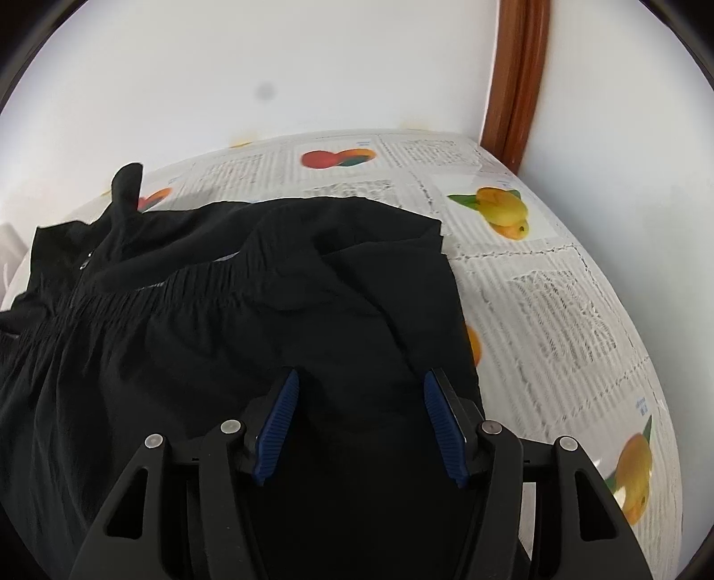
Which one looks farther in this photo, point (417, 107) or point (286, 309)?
point (417, 107)

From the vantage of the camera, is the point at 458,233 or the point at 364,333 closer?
the point at 364,333

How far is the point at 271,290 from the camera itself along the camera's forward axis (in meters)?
0.160

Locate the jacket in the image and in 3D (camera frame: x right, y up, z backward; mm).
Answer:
(268,321), at (-52, -11, -151)

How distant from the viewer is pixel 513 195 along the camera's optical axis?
9.40 inches

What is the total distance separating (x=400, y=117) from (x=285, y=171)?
217 mm

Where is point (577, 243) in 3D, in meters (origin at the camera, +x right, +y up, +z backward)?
(0.207, 0.056, -0.201)

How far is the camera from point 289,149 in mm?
294

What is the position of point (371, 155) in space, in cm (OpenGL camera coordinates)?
(1.2, 16.2, -27.8)

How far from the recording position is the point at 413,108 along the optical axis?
0.337m

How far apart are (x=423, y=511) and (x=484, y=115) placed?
20.30 inches

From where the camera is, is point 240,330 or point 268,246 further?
point 268,246

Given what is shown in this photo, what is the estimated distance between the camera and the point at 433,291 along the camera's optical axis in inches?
6.21

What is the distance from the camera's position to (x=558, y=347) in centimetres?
14.1

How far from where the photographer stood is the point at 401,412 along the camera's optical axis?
0.410ft

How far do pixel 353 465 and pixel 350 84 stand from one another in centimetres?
41.4

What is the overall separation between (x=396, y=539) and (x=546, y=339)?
14.0 cm

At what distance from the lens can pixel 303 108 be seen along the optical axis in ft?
1.014
